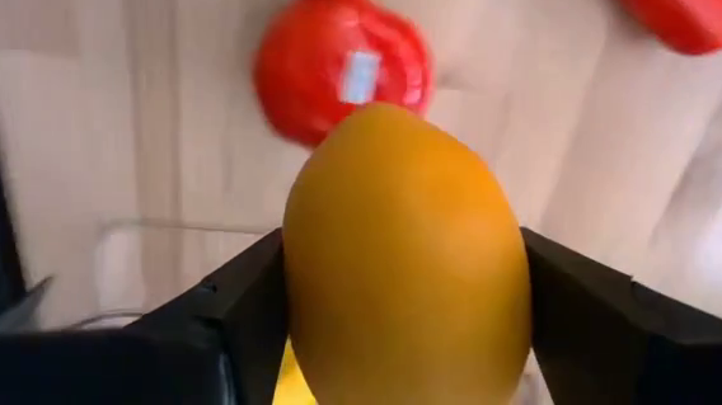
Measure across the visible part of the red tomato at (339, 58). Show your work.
Real span ≈ 7.2 cm
Edge pixels: (255, 85), (419, 34)
Span in the image = sqrt((419 - 255)^2 + (85 - 34)^2) = 172 px
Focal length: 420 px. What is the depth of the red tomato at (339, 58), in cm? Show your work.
Distance from the camera = focal length * real span / span in the image = 420 * 7.2 / 172 = 17.6 cm
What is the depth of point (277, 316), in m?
0.08
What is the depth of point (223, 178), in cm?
23.9
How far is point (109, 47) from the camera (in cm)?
20.2
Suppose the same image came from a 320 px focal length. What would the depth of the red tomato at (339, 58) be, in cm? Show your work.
Distance from the camera = focal length * real span / span in the image = 320 * 7.2 / 172 = 13.4 cm
